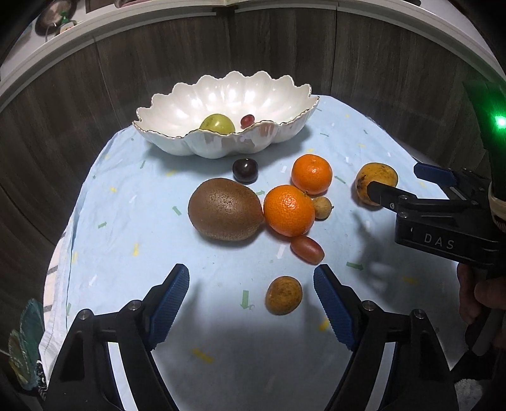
Prompt: Would shifting the small tan fruit at (322, 204) a little to the right in the picture bring it closer to the kiwi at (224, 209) there?
Response: no

Prompt: Of the small tan fruit at (322, 204) or the kiwi, which would a left-moving sweep hit last?
Response: the kiwi

